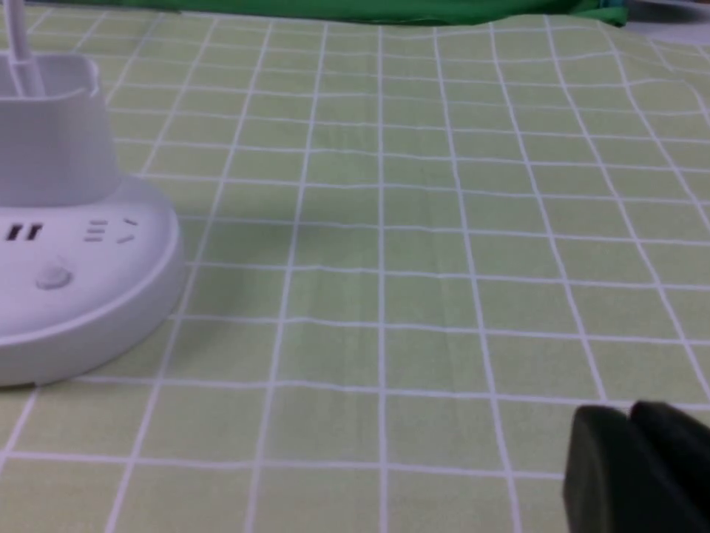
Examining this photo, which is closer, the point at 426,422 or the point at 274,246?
the point at 426,422

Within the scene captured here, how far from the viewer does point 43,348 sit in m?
0.275

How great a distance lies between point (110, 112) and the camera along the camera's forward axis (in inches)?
18.64

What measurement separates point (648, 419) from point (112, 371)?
0.251 metres

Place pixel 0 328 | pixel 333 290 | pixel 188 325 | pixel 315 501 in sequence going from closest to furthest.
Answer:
pixel 315 501
pixel 0 328
pixel 188 325
pixel 333 290

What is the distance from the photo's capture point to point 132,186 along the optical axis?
0.349 metres

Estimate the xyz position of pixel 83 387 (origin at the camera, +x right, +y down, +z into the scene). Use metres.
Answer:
(-0.114, 0.051, 0.288)

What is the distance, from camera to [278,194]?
15.97 inches

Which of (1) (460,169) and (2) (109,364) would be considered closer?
(2) (109,364)

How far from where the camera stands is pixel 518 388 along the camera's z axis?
29.6 cm

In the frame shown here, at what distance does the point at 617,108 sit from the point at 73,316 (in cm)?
41.7

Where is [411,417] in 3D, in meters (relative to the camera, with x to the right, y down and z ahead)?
(0.024, 0.064, 0.282)

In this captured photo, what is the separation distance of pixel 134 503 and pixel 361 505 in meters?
0.083

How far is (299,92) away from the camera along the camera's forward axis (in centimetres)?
51.0

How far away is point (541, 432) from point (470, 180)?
0.640 ft

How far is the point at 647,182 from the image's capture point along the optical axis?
1.427 ft

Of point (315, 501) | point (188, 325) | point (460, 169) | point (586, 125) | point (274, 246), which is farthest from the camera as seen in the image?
point (586, 125)

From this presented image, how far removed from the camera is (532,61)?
0.568 metres

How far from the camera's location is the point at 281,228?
14.98 inches

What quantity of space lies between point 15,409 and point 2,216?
0.318ft

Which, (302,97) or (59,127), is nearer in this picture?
(59,127)

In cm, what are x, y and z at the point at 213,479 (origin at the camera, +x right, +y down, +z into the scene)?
(-5.4, 8.1, 25.6)

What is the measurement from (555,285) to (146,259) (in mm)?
206
